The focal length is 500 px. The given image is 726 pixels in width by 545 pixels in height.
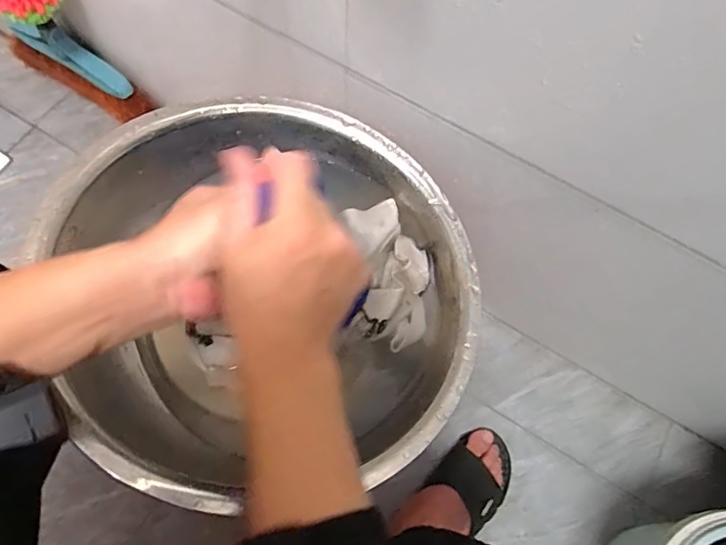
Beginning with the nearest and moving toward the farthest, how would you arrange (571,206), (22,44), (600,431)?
(571,206), (600,431), (22,44)

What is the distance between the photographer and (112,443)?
0.35 metres

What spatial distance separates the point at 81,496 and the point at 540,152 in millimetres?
737

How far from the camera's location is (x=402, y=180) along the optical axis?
1.719ft

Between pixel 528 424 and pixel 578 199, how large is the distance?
41.8 centimetres

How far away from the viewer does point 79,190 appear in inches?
16.70

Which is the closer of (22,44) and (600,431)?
(600,431)

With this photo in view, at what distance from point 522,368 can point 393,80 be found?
51.2cm

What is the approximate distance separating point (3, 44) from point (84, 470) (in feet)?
2.73

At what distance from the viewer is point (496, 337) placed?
793mm

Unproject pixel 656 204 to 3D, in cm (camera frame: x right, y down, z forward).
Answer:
(25.9, -6.0, 43.8)

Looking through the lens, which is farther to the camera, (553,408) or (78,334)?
(553,408)

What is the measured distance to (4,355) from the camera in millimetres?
266

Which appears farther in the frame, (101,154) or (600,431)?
(600,431)

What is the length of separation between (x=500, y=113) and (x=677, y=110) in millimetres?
131

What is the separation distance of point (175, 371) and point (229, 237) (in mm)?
236

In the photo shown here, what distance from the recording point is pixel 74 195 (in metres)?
0.42

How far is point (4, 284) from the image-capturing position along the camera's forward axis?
10.69 inches

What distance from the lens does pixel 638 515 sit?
701 mm

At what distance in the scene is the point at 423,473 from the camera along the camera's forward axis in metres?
0.73

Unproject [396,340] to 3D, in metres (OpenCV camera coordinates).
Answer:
(0.033, 0.067, 0.485)

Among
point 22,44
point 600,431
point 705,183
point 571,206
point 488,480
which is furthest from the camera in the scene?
point 22,44

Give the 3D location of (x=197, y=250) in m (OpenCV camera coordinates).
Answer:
(-0.097, -0.013, 0.293)
